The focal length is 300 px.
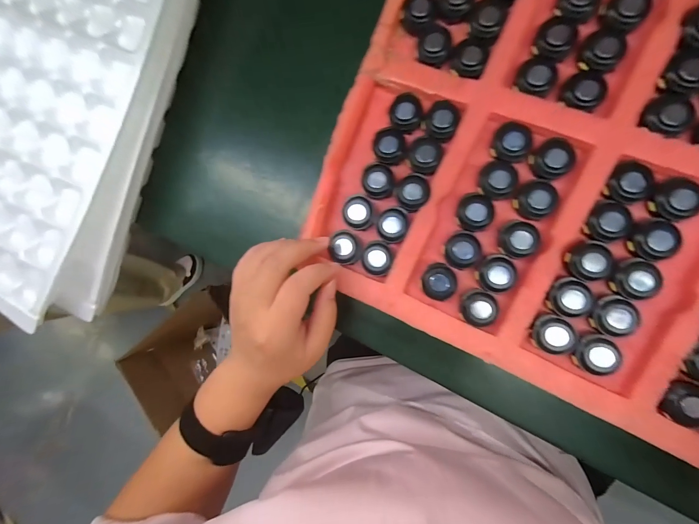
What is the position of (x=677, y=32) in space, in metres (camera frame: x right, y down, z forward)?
(0.231, -0.162, 0.208)

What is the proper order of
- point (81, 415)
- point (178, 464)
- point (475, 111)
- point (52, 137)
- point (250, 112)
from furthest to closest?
point (81, 415)
point (250, 112)
point (52, 137)
point (178, 464)
point (475, 111)

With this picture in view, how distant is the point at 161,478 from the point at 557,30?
19.19 inches

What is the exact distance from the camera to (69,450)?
4.412 feet

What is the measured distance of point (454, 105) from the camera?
9.54 inches

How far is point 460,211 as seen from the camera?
0.242 metres

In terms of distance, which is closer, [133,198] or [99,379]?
[133,198]

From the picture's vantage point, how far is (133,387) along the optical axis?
831 mm

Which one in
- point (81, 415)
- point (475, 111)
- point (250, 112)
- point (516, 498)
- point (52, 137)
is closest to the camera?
point (516, 498)

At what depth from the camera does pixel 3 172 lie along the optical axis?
11.97 inches

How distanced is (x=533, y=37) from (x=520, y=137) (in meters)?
0.082

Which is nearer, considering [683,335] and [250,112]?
[683,335]

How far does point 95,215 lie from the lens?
0.289 m

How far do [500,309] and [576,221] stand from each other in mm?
86

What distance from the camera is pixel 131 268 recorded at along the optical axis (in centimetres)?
94.2

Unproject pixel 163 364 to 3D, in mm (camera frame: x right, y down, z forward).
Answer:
(-574, 316, 914)

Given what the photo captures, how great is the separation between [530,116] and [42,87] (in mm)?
453

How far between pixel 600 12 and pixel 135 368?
1.123m

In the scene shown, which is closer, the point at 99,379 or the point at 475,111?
the point at 475,111

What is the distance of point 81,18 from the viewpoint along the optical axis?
28.8 cm

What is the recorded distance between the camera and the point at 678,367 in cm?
21.0

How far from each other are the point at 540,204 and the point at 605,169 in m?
0.049

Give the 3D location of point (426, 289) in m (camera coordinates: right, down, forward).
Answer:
(0.064, 0.023, 0.246)
